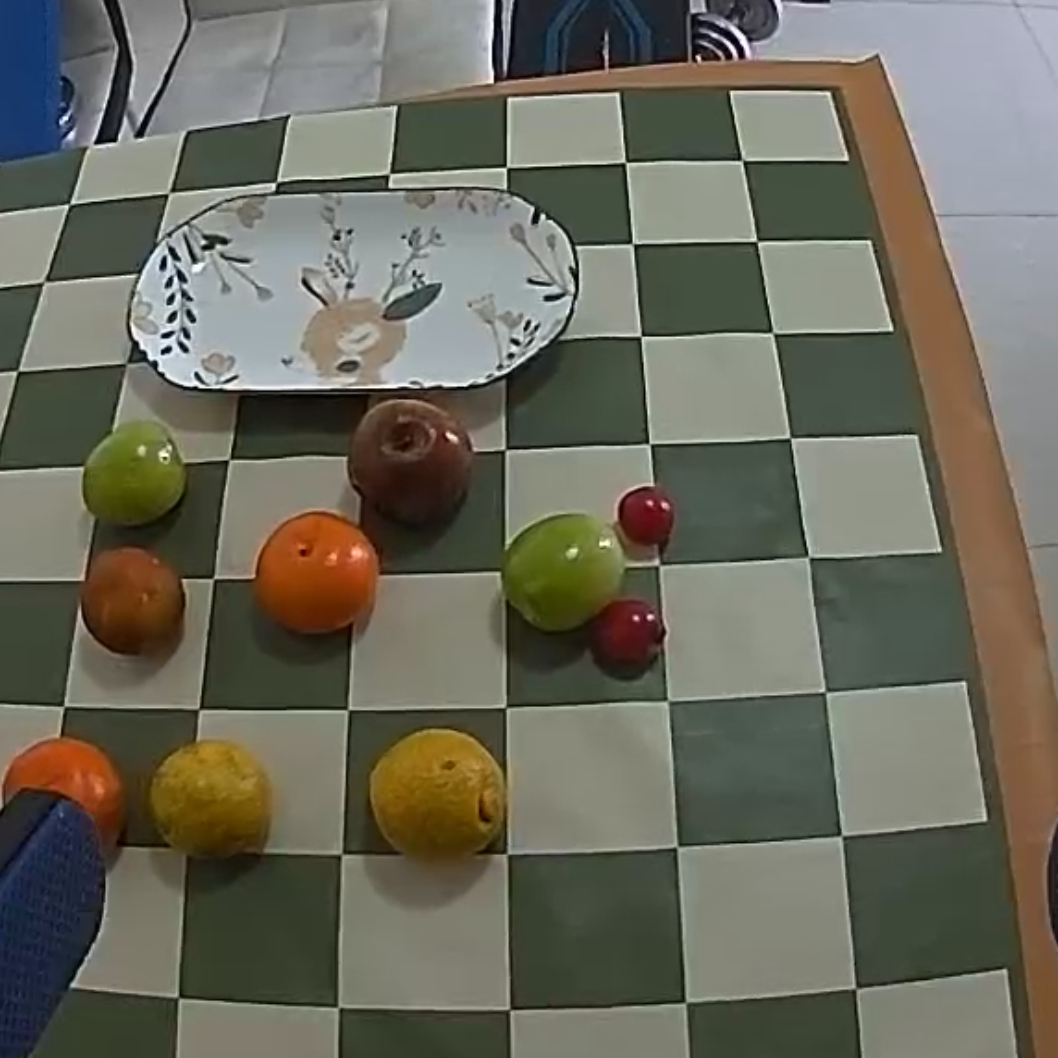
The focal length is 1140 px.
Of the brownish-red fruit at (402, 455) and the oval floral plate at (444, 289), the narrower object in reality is the brownish-red fruit.
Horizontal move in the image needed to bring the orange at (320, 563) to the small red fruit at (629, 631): right.
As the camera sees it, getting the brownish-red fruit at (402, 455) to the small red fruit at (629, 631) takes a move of 11.5 cm to the right, 8.7 cm down and 1.8 cm back.
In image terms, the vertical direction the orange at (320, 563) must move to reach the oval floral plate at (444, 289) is up.
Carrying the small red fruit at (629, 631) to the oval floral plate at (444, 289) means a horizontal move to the left in the frame.
